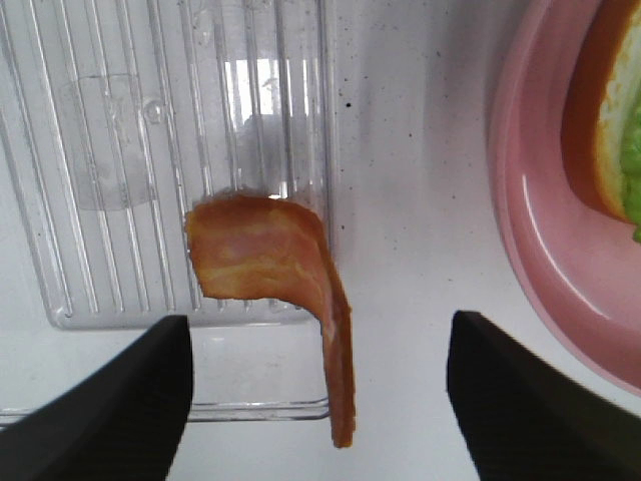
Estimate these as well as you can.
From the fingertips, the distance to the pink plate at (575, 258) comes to 12.8 centimeters.
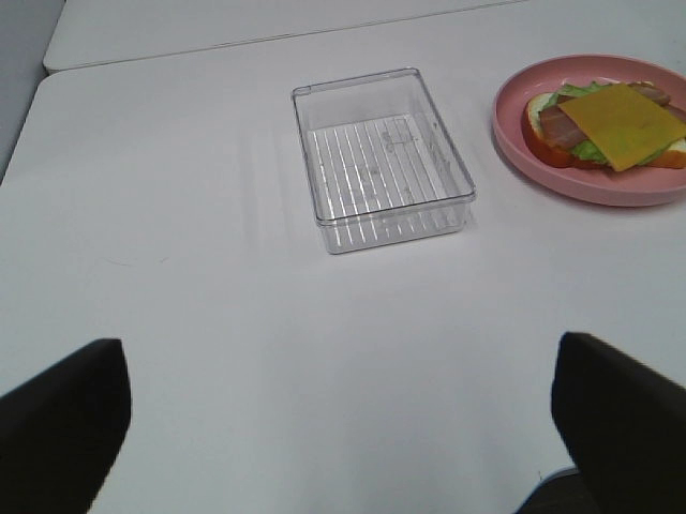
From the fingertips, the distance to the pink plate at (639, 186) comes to 44.7 centimeters.
